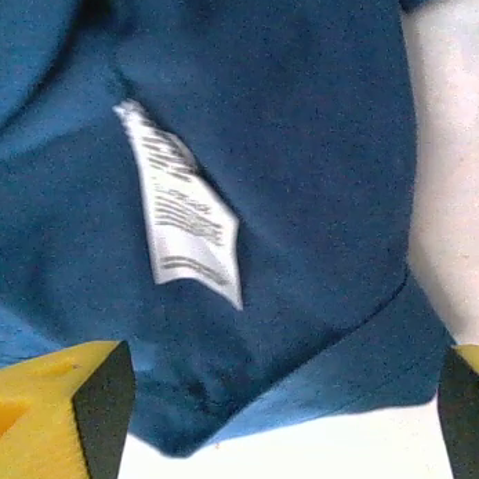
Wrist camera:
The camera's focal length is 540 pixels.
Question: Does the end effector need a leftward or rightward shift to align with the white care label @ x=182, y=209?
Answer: left

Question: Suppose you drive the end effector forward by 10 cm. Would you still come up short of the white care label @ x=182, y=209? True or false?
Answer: False.

